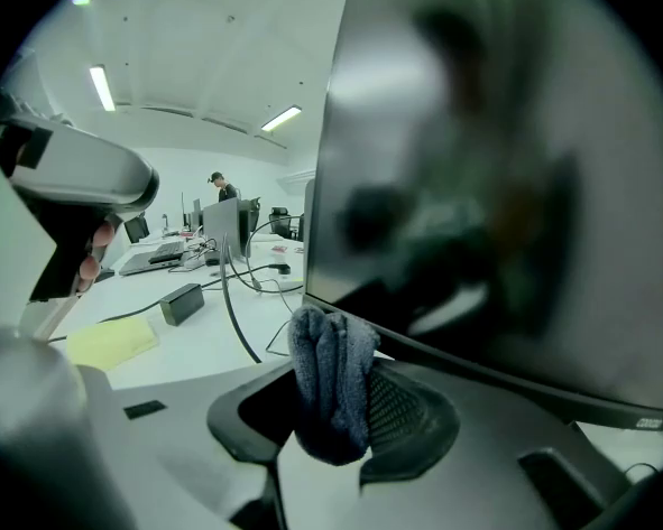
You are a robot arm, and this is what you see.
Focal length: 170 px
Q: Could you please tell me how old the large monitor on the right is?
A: I can't tell the monitor's age from this photo.
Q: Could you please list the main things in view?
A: Monitors, cloth, gripper, cables, laptop, yellow paper, black box, desk, person, ceiling lights.
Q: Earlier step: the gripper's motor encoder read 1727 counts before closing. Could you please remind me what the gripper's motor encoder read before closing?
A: The motor encoder read 1727 counts before closing.
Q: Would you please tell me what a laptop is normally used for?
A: A laptop is normally used for computing tasks such as writing, browsing and running programs.
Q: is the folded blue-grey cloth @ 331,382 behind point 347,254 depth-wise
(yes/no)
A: no
